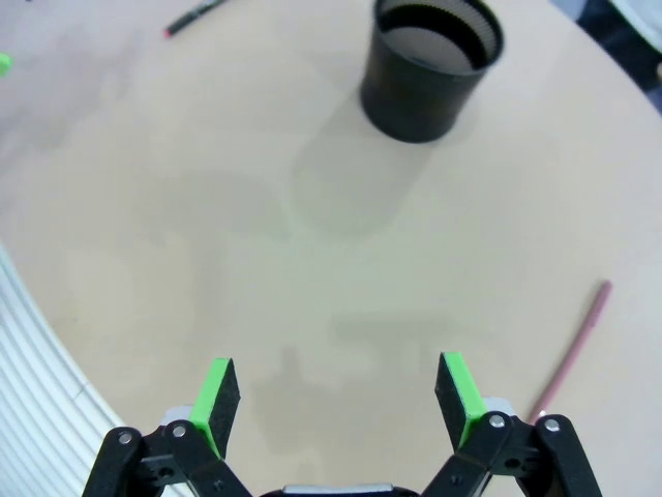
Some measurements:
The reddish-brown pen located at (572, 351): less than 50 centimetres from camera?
Yes.
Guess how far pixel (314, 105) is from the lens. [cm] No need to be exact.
28 centimetres.
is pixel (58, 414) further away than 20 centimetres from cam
Yes.
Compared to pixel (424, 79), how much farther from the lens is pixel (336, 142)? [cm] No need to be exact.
8 centimetres.
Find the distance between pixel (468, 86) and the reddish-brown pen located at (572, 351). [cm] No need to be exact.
22 centimetres.
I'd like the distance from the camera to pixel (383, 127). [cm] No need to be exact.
27 centimetres.
